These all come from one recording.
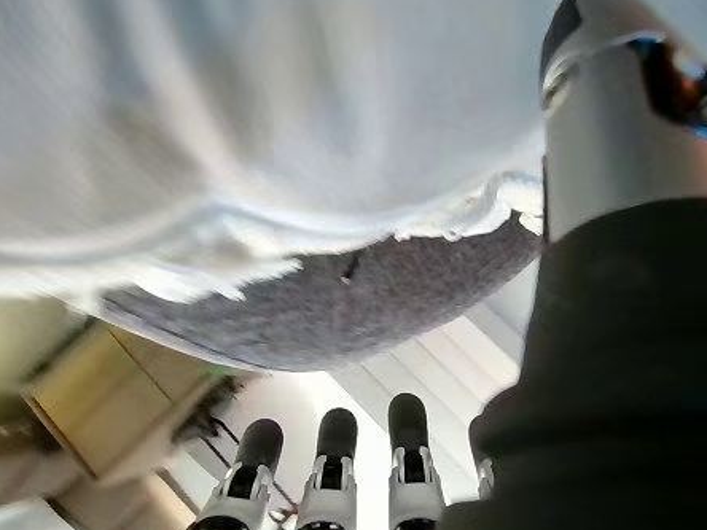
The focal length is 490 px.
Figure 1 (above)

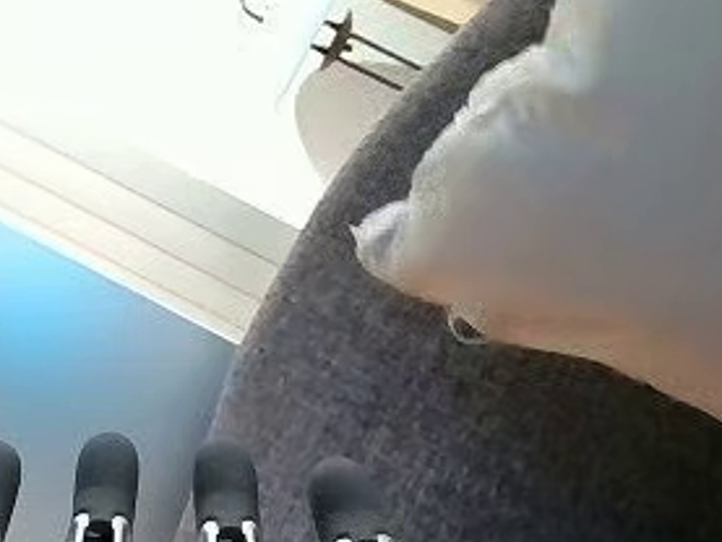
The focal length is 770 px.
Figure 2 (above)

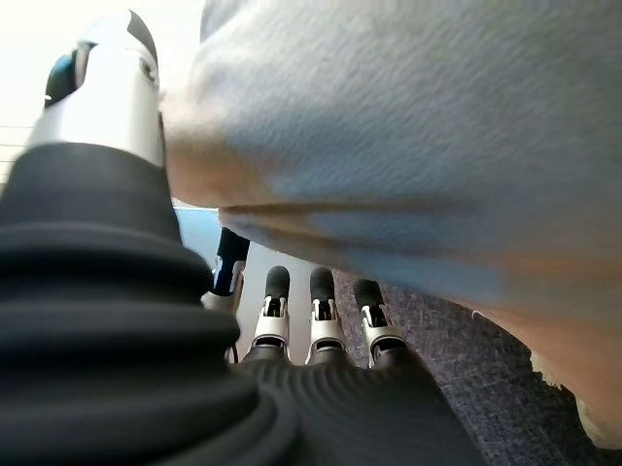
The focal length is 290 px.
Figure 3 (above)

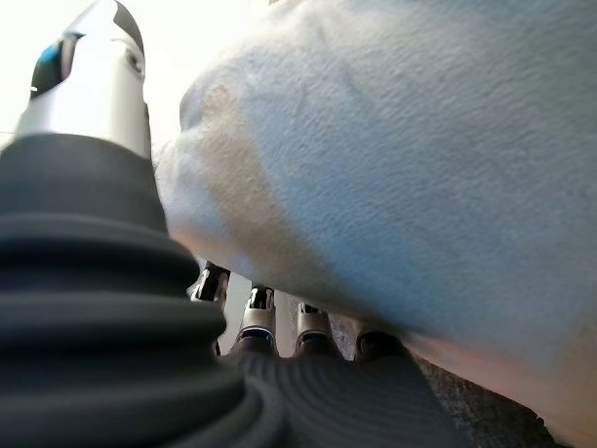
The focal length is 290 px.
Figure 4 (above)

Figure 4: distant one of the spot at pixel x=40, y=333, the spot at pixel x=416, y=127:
the spot at pixel x=416, y=127
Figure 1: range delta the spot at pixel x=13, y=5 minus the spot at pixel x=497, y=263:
-281mm
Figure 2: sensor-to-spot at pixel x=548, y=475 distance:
428mm
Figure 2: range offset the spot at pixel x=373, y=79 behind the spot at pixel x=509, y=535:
1164mm
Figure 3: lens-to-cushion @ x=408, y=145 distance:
56mm
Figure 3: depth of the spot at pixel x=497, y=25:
44mm
